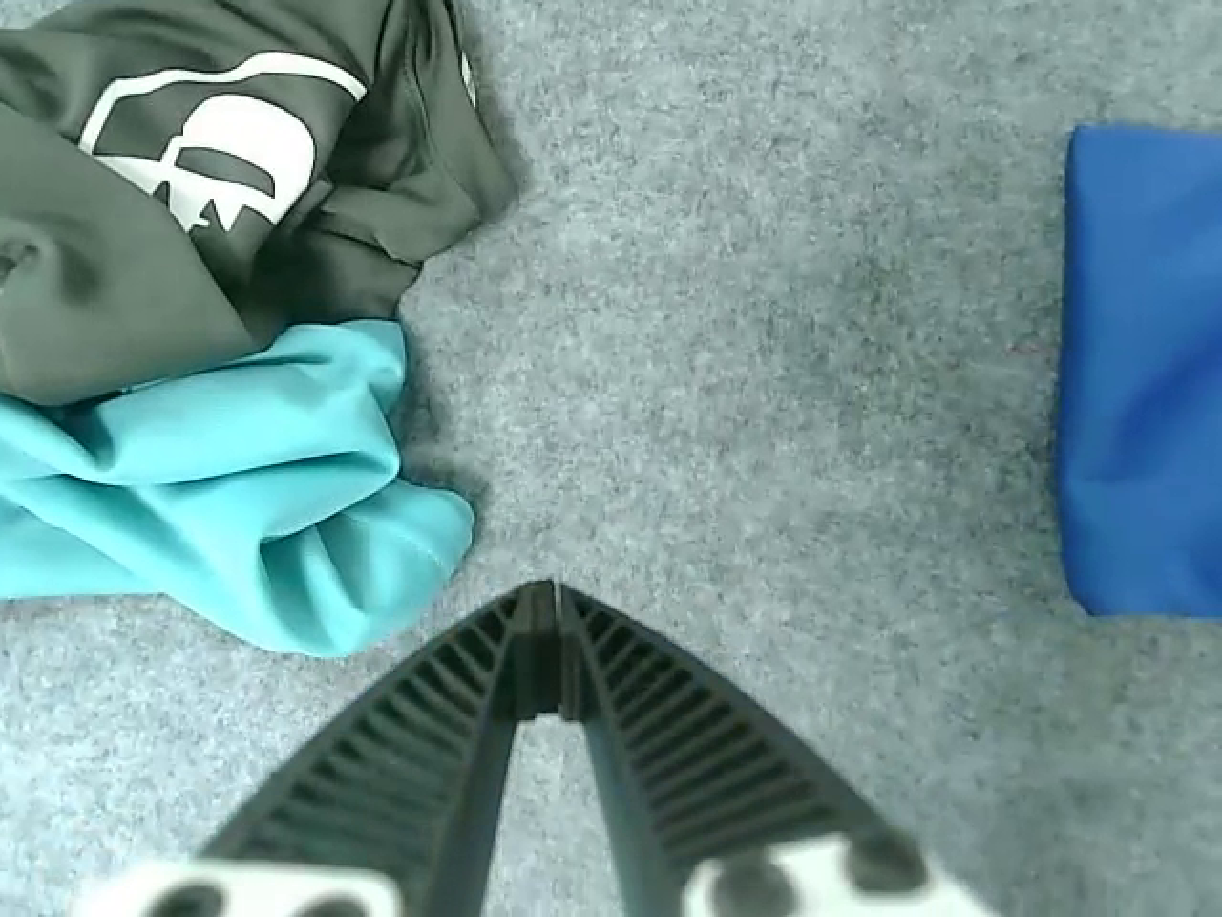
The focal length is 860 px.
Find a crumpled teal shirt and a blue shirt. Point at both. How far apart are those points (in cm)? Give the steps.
Crumpled teal shirt: at (230, 486), depth ~ 24.6 cm
Blue shirt: at (1146, 363), depth ~ 25.8 cm
Difference in the image plane ~ 27.0 cm
Depth difference = 25.8 - 24.6 = 1.2 cm
Straight-line distance = sqrt(difference in the image plane**2 + depth difference**2) = sqrt(27.0**2 + 1.2**2) = 27.0 cm
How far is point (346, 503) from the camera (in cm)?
25.2
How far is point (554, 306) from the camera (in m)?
0.284
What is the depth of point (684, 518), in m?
0.279
